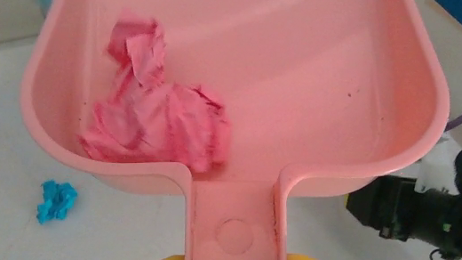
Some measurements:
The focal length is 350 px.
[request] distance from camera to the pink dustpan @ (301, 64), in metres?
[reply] ~0.150 metres
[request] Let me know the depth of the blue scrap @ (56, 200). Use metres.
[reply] ~0.439 metres
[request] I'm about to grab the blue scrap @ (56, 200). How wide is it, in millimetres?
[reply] ~34 millimetres
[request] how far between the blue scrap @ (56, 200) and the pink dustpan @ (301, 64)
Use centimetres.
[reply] ~39.7 centimetres
